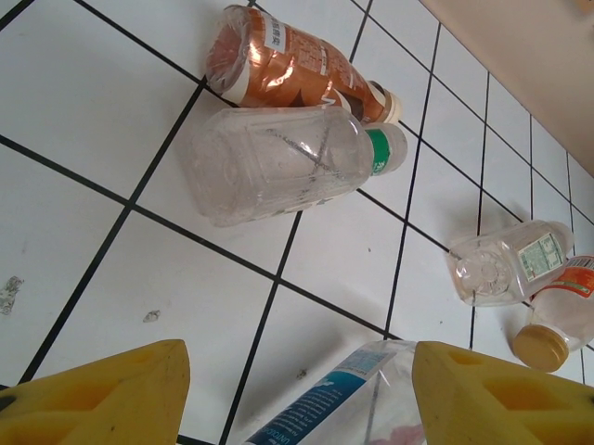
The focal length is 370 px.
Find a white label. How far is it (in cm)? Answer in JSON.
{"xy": [275, 32], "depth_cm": 20.6}
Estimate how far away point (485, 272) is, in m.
0.310
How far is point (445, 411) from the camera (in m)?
0.074
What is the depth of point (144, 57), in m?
0.231
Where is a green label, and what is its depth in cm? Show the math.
Pixel: (541, 257)
Edges: (533, 242), (548, 271)
Size in the image = sqrt((548 - 533)**2 + (271 - 242)**2) = 33 px
Physical size ~ 2.8 cm
Distance = focal length * physical size / size in the image = 370 * 2.8 / 33 = 31.4 cm
